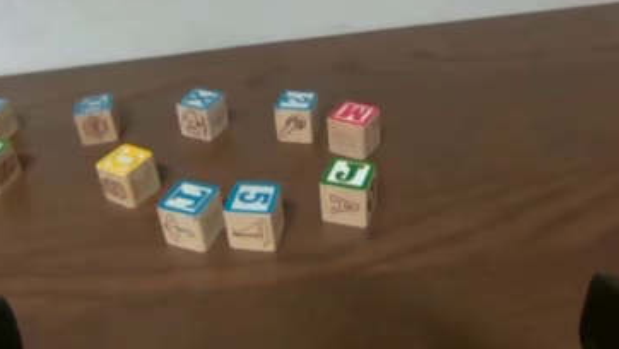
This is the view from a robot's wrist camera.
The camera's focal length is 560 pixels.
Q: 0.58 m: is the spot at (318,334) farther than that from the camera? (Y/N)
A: N.
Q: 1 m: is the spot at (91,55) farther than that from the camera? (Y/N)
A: N.
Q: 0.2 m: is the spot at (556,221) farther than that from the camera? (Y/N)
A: Y.
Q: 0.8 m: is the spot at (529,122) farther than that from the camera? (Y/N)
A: N.
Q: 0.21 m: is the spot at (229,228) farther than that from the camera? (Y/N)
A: Y.
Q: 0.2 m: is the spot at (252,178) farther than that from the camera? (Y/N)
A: Y.
